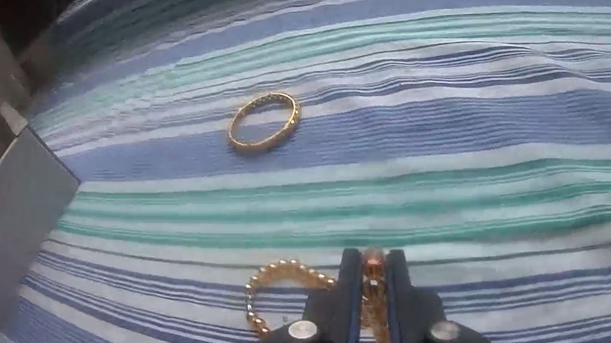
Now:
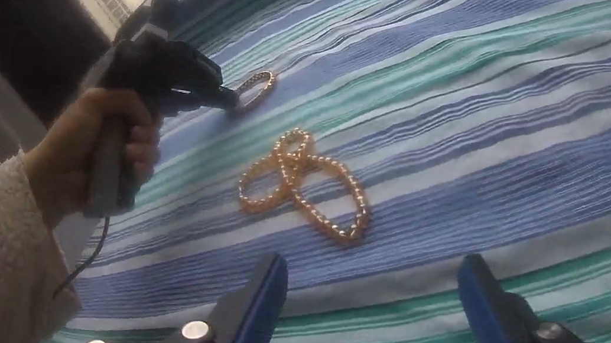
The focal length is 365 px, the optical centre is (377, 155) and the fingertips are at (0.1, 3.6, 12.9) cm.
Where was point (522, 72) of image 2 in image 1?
out of view
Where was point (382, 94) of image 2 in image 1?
[457, 218]
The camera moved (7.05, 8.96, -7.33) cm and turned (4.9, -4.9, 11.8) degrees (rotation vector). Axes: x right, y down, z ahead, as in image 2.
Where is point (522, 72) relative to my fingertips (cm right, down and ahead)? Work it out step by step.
Same point in image 1: out of view, so can't triangulate
Estimated depth ≈ 22.1 cm
Right of the camera ≈ 9.5 cm
Down from the camera ≈ -5.4 cm
Offset = (right, down, depth) − fingertips = (9.5, -5.4, 22.1) − (0.1, 3.6, 12.9) = (9.4, -9.0, 9.2) cm
Between the fingers? no
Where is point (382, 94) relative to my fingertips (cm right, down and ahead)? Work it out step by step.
Same point in image 1: (457, 218)
Lens distortion: small
Corrected for the turn = (457, 218) rotated by (-4.9, 4.9, -11.8) degrees = (507, 231)
Disparity in y = 231 − 94 = 137 px
Pixels from centre = 231 − 155 = 76 px
Depth = (focal length × move down − pixels from centre × move ahead) ÷ disparity = (365 × 8.96 − 76 × (-7.33)) ÷ 137 = (3270.4 − (-557.08)) ÷ 137 = 3827.48 ÷ 137 = 27.9 cm
Right of the camera = (x − centre x) × depth ÷ focal length = (382 − 377) × 27.9 ÷ 365 = 0.4 cm
Down from the camera = (y − centre y) × depth ÷ focal length = (94 − 155) × 27.9 ÷ 365 = -4.7 cm
Offset = (right, down, depth) − fingertips = (0.4, -4.7, 27.9) − (0.1, 3.6, 12.9) = (0.3, -8.3, 15.0) cm
Between the fingers? no
